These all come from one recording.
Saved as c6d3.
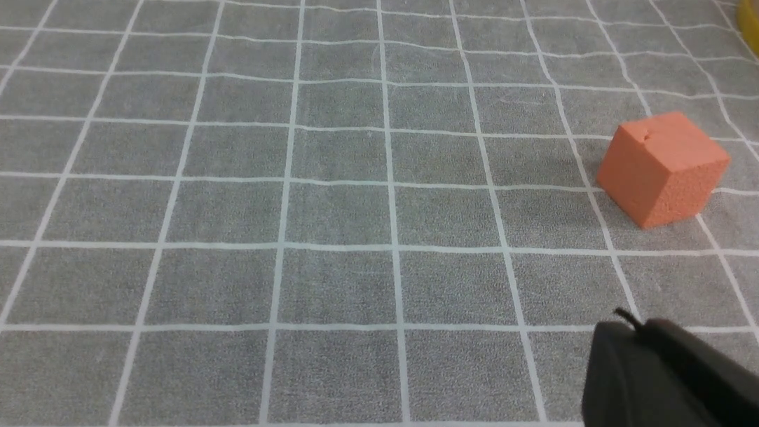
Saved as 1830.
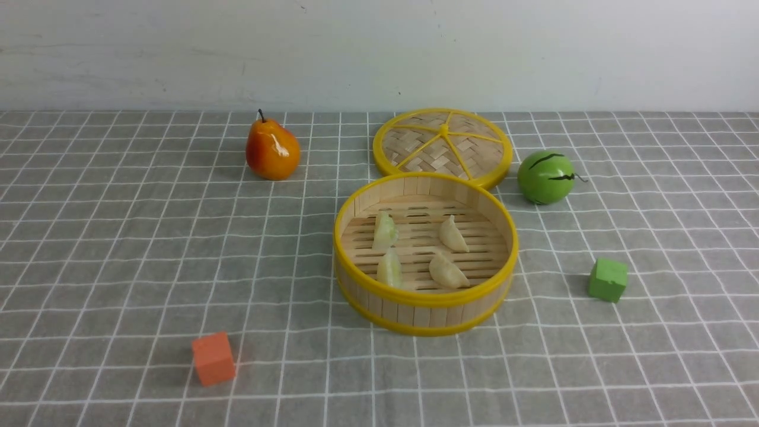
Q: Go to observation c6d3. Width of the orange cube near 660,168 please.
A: 5.4 cm
